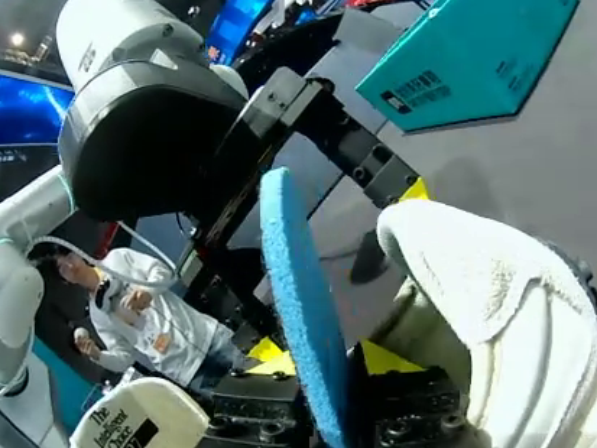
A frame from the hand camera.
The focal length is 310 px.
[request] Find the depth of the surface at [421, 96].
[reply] approx. 40.2 centimetres
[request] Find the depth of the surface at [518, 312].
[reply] approx. 5.5 centimetres
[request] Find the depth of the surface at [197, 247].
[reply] approx. 16.8 centimetres
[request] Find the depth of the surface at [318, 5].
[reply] approx. 577.8 centimetres
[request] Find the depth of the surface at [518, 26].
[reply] approx. 23.1 centimetres
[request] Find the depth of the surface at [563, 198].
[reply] approx. 15.1 centimetres
